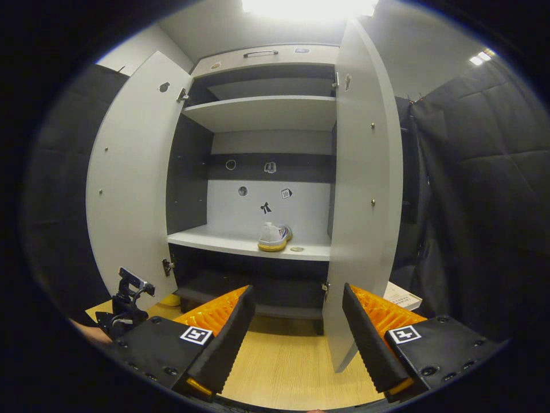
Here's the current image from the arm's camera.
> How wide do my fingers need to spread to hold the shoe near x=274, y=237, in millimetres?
about 74 millimetres
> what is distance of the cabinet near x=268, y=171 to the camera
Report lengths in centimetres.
about 67.4 centimetres
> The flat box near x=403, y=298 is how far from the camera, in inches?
about 21.7 inches
